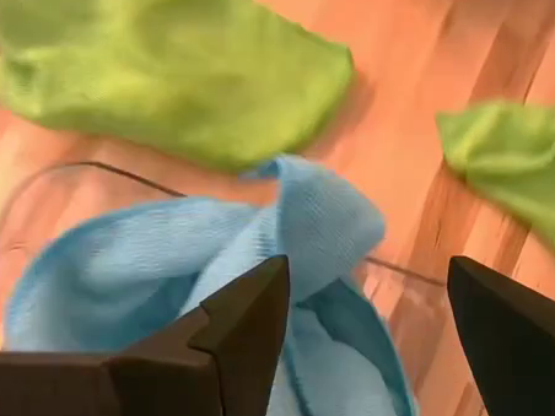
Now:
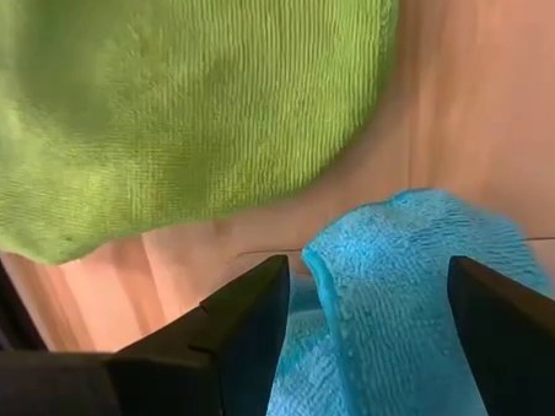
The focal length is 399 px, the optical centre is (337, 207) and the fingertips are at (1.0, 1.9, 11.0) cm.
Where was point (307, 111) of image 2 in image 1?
[270, 123]
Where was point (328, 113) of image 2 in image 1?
[283, 131]
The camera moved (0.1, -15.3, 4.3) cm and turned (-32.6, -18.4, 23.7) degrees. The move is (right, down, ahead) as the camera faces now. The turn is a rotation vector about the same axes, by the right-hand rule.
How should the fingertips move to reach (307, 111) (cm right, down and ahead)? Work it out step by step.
Same point in image 1: (270, 123)
Lens distortion: small
Without the rotation = (270, 123) rotated by (32.6, 18.4, -23.7) degrees = (303, -151)
Parallax in y = -151 - 111 = -262 px
Pixels from centre = -151 - 207 = -358 px
Depth = (focal length · move down - pixels from centre · move ahead) / parallax = (399 · (-15.3) - (-358) · 4.3) / (-262) = (-6104.7 - (-1539.4)) / (-262) = -4565.3 / (-262) = 17.4 cm
Right of the camera = (x - centre x) · depth / focal length = (307 - 337) · 17.4 / 399 = -1.3 cm
Down from the camera = (y - centre y) · depth / focal length = (111 - 207) · 17.4 / 399 = -4.2 cm
Offset = (right, down, depth) - fingertips = (-1.3, -4.2, 17.4) - (1.0, 1.9, 11.0) = (-2.3, -6.1, 6.4) cm
Between the fingers? no
